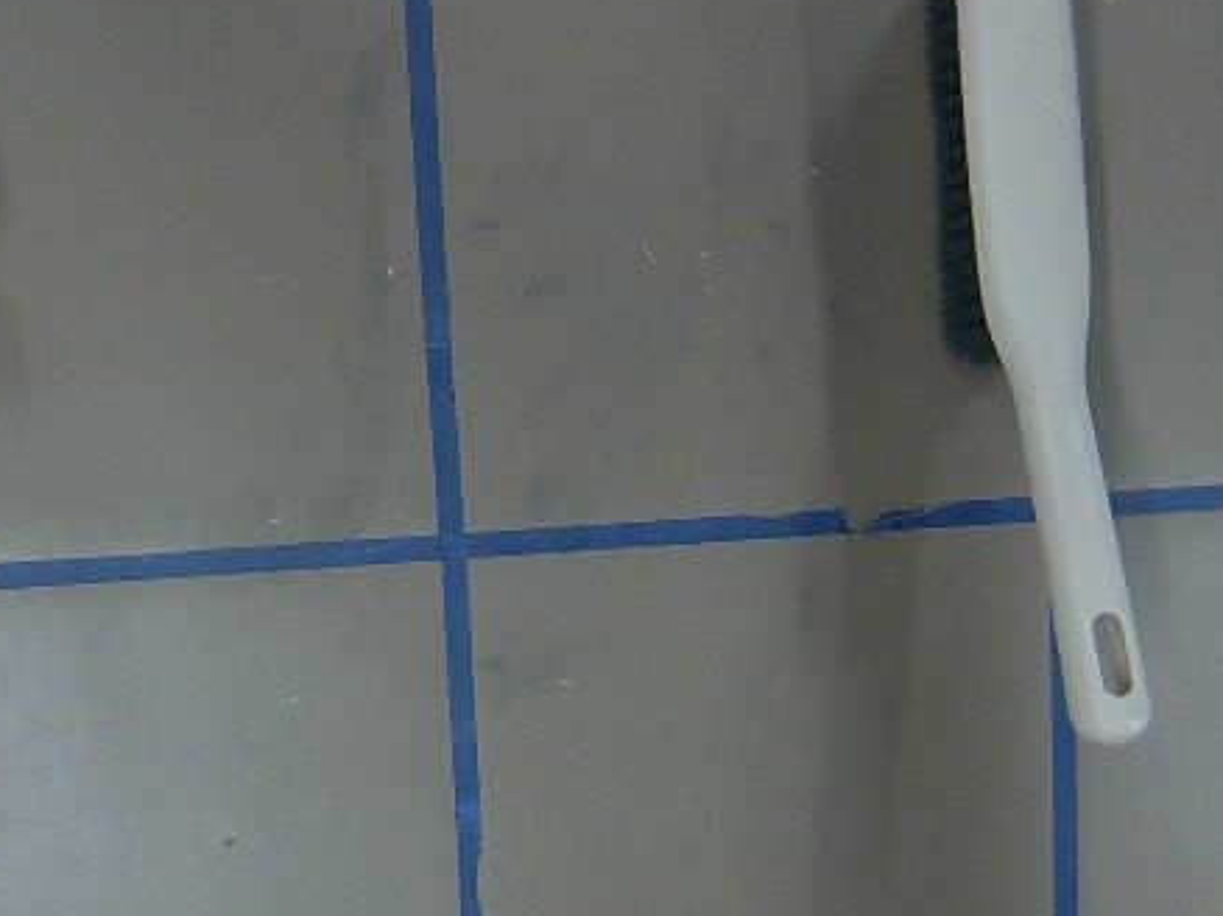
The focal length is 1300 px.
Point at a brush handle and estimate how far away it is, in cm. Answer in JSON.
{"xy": [1093, 607], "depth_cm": 42.4}
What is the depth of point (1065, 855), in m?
0.518
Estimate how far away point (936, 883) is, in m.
0.517
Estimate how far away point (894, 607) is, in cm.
50.6
